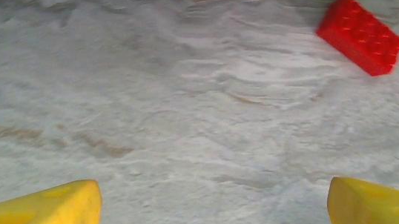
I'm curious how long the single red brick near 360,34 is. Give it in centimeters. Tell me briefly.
It comes to about 6.7 cm.

